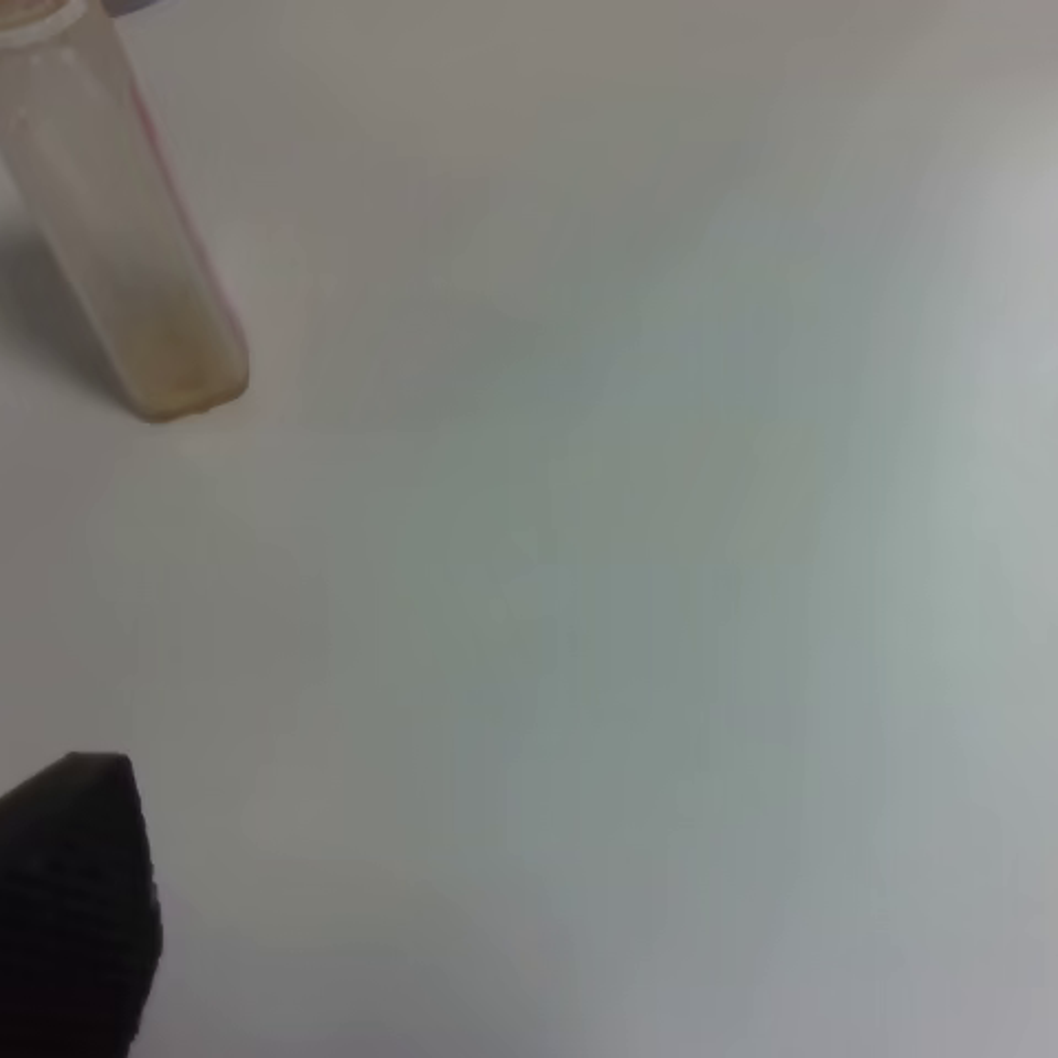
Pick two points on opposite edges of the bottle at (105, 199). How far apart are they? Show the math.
True span ≈ 3.9 cm
Endpoints: (40, 226), (168, 173)
Span in the image = √((168 − 40)² + (226 − 173)²) = 139 px
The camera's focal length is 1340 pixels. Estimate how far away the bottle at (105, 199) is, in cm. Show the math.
Depth = focal length × true span / span in the image = 1340 × 3.9 / 139 = 37.6 cm
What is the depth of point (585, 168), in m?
0.541
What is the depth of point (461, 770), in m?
0.374
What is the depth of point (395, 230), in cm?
51.6
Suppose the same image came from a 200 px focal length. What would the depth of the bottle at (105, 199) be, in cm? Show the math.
Depth = focal length × true span / span in the image = 200 × 3.9 / 139 = 5.6 cm
